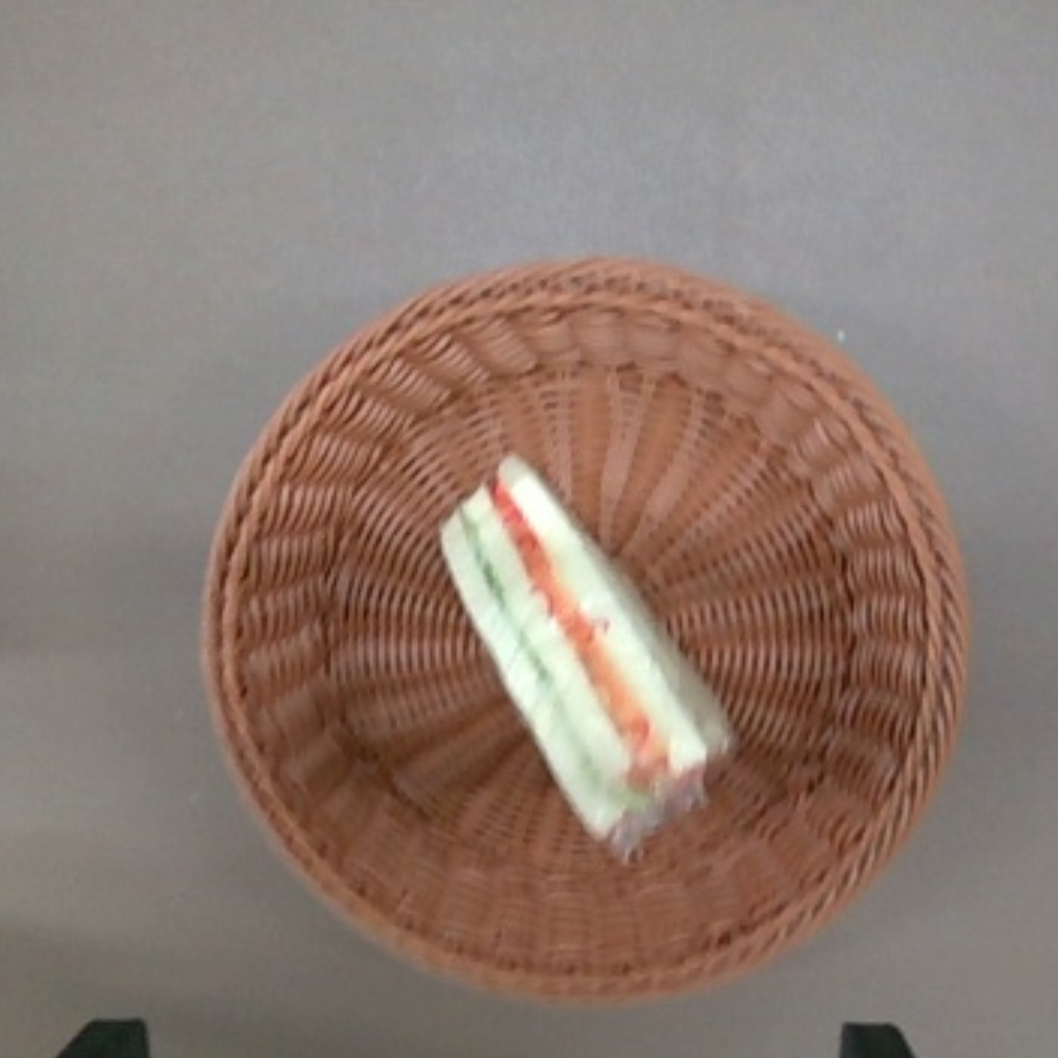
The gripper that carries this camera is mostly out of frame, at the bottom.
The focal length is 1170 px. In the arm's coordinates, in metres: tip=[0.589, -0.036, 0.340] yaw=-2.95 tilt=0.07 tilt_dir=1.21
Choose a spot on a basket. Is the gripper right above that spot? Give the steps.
Basket: pixel (707, 437)
Going straight down, the gripper lands at: (578, 656)
Gap right in the image ≈ 0.049 m
Gap up in the image ≈ 0.071 m
Image right, in the arm's axes = (cos(yaw), sin(yaw)) = (cos(-2.95), sin(-2.95)) = (-0.982, -0.190)
Image up, in the arm's axes = (-sin(yaw), cos(yaw)) = (0.190, -0.982)
Move = gap right * image right + gap up * image up = 0.049 * (-0.982, -0.190) + 0.071 * (0.190, -0.982) = (-0.035, -0.079) m
Goal = tip + move = (0.589, -0.036) + (-0.035, -0.079) = (0.554, -0.115) m
Distance to move = sqrt((-0.035)^2 + (-0.079)^2) = 0.086 m
Lined up (within 0.02 m)? 0.086 >= 0.02, so no
